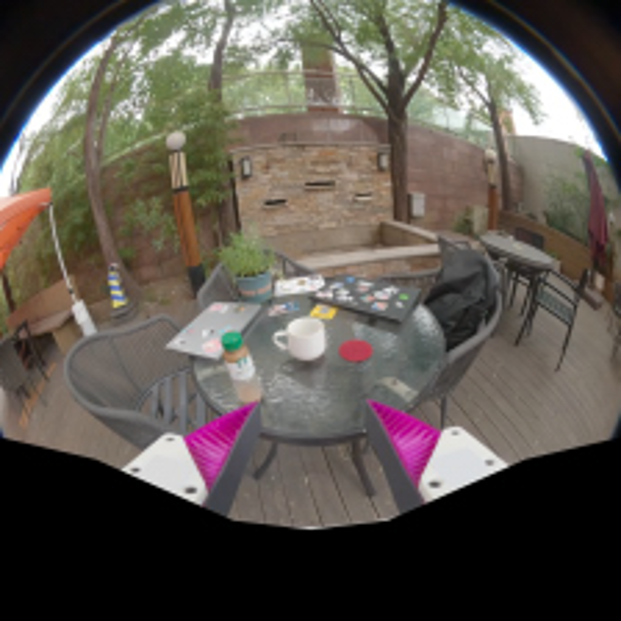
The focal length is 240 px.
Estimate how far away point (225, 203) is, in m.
3.19
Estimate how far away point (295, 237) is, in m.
3.72
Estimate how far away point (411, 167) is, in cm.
360.4
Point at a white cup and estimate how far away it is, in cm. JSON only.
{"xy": [303, 345], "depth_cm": 60.4}
